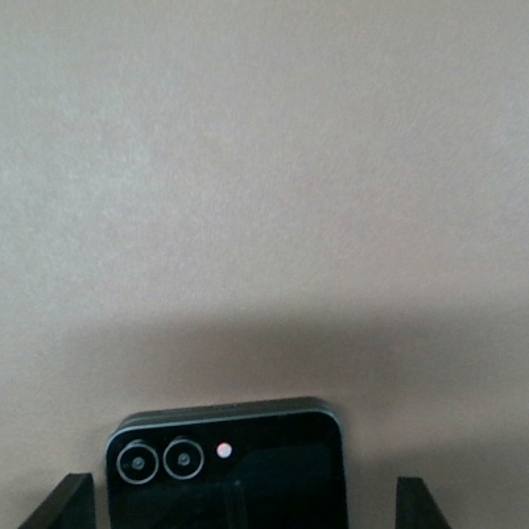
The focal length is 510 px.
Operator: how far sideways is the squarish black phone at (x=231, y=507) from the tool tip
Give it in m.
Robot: left: 0.003 m
